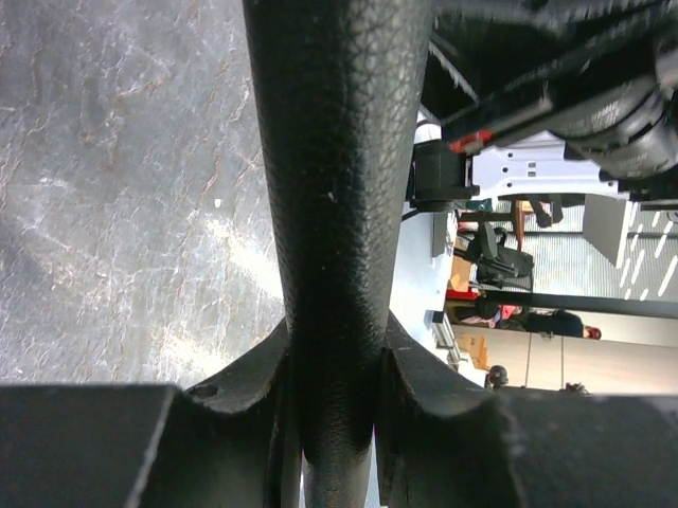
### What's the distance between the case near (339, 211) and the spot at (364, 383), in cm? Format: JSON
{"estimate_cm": 4.6}

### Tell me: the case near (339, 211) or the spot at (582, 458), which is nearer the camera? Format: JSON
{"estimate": "spot at (582, 458)"}

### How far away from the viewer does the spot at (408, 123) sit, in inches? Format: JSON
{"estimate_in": 2.4}

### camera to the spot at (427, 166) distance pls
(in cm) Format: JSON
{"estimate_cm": 50.3}

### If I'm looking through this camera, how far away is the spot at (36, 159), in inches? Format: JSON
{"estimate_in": 8.4}

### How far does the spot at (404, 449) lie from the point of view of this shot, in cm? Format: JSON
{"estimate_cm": 7.8}

